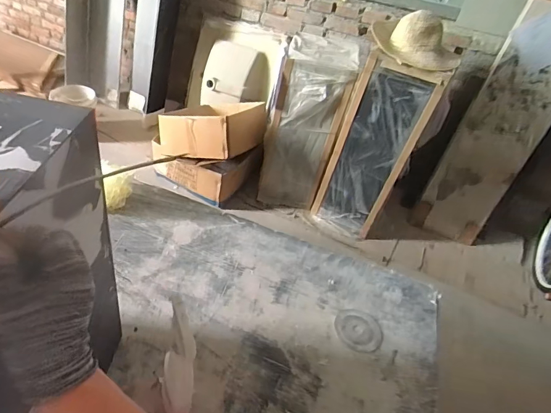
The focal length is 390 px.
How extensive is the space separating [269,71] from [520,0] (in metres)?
1.08

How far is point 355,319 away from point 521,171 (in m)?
1.31

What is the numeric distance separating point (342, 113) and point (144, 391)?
1.35 m

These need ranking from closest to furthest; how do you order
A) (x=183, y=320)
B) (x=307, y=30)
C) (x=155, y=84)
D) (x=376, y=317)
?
(x=183, y=320) < (x=376, y=317) < (x=307, y=30) < (x=155, y=84)

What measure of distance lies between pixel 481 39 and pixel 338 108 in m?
0.64

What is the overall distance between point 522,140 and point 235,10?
58.97 inches

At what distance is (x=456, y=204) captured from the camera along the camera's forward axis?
202.8cm

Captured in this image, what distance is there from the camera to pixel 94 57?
7.693ft

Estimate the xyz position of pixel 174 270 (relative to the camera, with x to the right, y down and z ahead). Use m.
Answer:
(-0.232, 0.145, 0.867)

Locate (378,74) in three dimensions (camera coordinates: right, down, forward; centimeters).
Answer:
(37.2, -48.9, 152.0)

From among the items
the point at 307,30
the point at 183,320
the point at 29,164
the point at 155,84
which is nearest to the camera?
the point at 29,164

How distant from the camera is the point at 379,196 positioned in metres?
1.86

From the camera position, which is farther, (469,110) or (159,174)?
(159,174)

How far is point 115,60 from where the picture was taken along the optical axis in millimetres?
2365

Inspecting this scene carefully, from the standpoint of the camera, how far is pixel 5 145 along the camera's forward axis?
0.34m

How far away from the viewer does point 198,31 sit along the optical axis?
7.225 feet

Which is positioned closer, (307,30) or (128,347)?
(128,347)

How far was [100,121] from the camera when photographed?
2359 millimetres

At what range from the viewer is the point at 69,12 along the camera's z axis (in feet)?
7.07

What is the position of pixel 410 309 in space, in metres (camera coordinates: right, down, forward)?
(0.290, 0.228, 0.915)

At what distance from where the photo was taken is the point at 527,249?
203.5cm

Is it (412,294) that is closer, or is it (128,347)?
(128,347)

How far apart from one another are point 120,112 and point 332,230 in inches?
58.06
